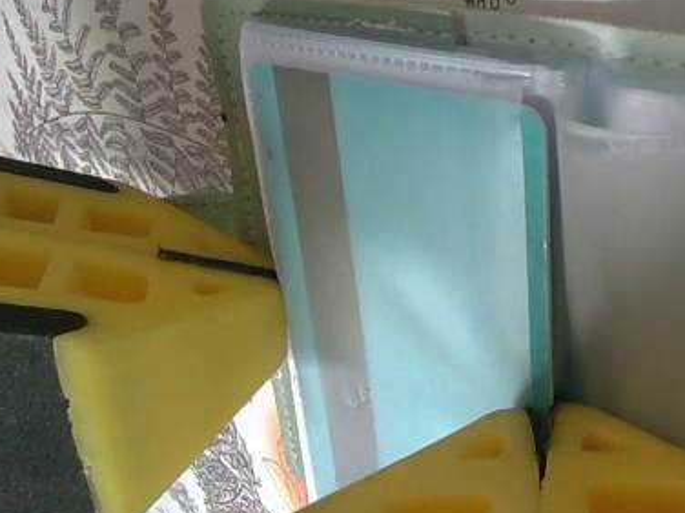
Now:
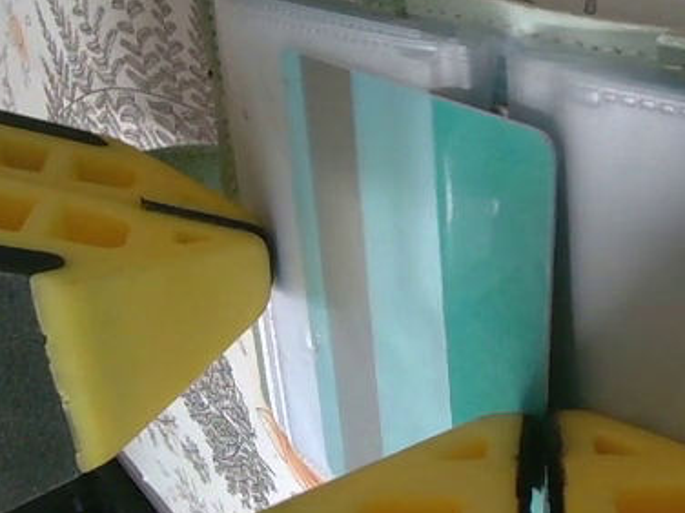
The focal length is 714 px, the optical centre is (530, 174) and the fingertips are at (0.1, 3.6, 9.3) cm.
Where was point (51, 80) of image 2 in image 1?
[19, 96]
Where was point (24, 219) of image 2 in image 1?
[41, 275]
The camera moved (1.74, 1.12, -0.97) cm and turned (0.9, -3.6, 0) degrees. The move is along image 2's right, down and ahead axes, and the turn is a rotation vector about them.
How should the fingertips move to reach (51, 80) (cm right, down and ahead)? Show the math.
Same point in image 1: (19, 96)
Lens distortion: small
With the camera's turn undone = (19, 96) rotated by (-0.9, 3.6, 0) degrees = (85, 110)
Disparity in x = 85 - 51 = 34 px
Pixels from centre = 85 - 530 = -445 px
Depth = (focal length * move right - pixels from centre * move ahead) / disparity = (714 * 1.74 - (-445) * (-0.97)) / 34 = (1242.36 - 431.65) / 34 = 810.71 / 34 = 23.8 cm
Right of the camera ~ -16.2 cm
Down from the camera ~ -3.2 cm
From the fingertips = (right, down, depth) - fingertips = (-16.2, -3.2, 23.8) - (0.1, 3.6, 9.3) = (-16.3, -6.8, 14.5) cm
Is that point where the fingertips would close? no
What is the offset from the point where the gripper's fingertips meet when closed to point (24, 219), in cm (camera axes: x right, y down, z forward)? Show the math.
Same point in image 1: (41, 275)
Lens distortion: small
With the camera's turn undone = (41, 275) rotated by (-0.9, 3.6, 0) degrees = (103, 282)
Disparity in x = 103 - 24 = 79 px
Pixels from centre = 103 - 530 = -427 px
Depth = (focal length * move right - pixels from centre * move ahead) / disparity = (714 * 1.74 - (-427) * (-0.97)) / 79 = (1242.36 - 414.19) / 79 = 828.17 / 79 = 10.5 cm
Right of the camera = (x - centre x) * depth / focal length = (24 - 530) * 10.5 / 714 = -7.4 cm
Down from the camera = (y - centre y) * depth / focal length = (219 - 174) * 10.5 / 714 = 0.7 cm
From the fingertips = (right, down, depth) - fingertips = (-7.4, 0.7, 10.5) - (0.1, 3.6, 9.3) = (-7.5, -2.9, 1.2) cm
Is that point where the fingertips would close? no
